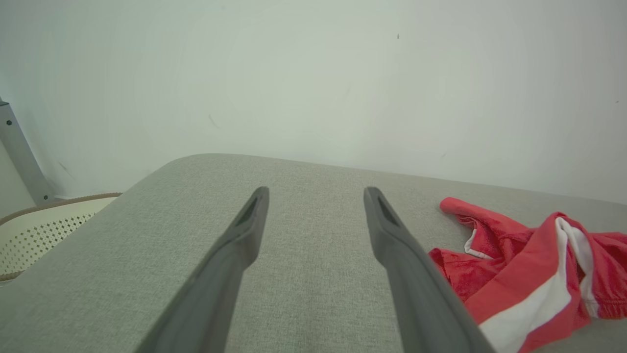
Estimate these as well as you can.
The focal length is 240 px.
Estimate the camera's range to the garment at (528, 274). In millimetres, please. A rough figure will do. Number only.
185
From the camera, how far is pixel (129, 275)? In millimetres, please. A rough figure will do. Number only.
213
what depth is pixel (568, 213) at
In millimetres, please. A rough figure will do. Number only.
368
Depth check: which is nearer the camera, pixel (334, 239) or pixel (512, 102)?
pixel (334, 239)
Where along the depth axis is pixel (355, 219), counting from the camera? In millimetres, please. A rough figure will do. Number only.
295
Work out how far pixel (329, 73) is from the camera's viewpoint. In millimetres, please. A rough figure will do. Number only.
495
